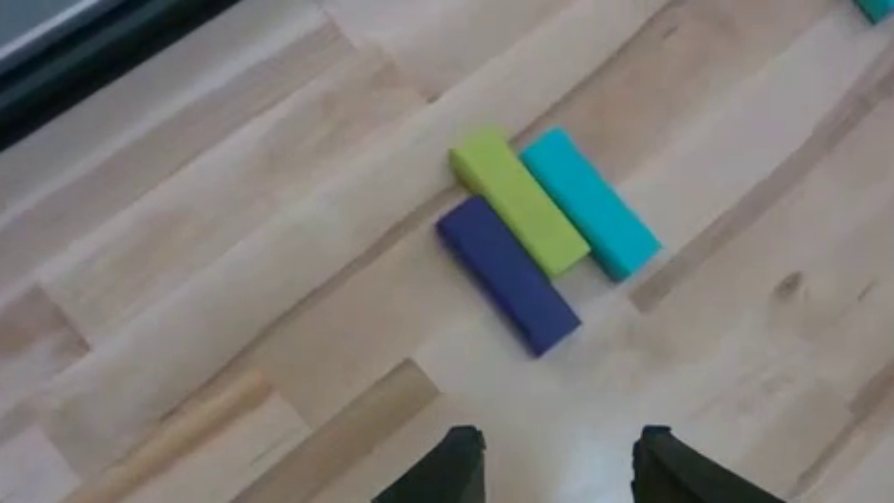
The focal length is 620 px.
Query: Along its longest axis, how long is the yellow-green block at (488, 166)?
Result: The longest measurement of the yellow-green block at (488, 166) is around 8 cm.
